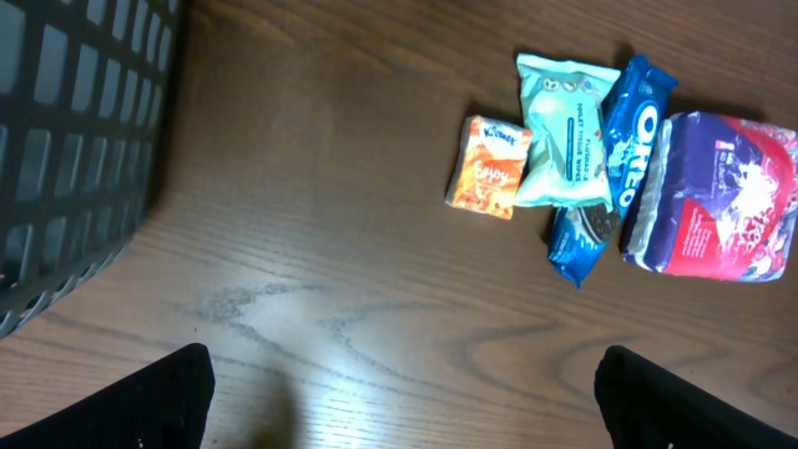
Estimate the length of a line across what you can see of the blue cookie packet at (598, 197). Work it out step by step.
Real size ≈ 18.8 cm
Opposite edges: (564, 276), (656, 67)
Size in pixels = sqrt((656 - 564)^2 + (276 - 67)^2) = 228 px
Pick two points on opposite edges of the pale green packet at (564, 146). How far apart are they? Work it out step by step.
Real size ≈ 11.8 cm
Opposite edges: (562, 206), (568, 62)
Size in pixels = sqrt((568 - 562)^2 + (206 - 62)^2) = 144 px
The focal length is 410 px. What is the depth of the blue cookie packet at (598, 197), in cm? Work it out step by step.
Distance = focal length * real size / size in pixels = 410 * 18.8 / 228 = 33.8 cm
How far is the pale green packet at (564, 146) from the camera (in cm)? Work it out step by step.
Distance = focal length * real size / size in pixels = 410 * 11.8 / 144 = 33.6 cm
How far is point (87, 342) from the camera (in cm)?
31.0
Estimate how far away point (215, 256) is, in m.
0.317
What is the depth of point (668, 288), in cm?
39.0
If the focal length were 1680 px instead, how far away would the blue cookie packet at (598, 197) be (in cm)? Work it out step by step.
Distance = focal length * real size / size in pixels = 1680 * 18.8 / 228 = 138.5 cm
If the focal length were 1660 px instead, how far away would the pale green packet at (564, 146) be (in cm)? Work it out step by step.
Distance = focal length * real size / size in pixels = 1660 * 11.8 / 144 = 136.0 cm
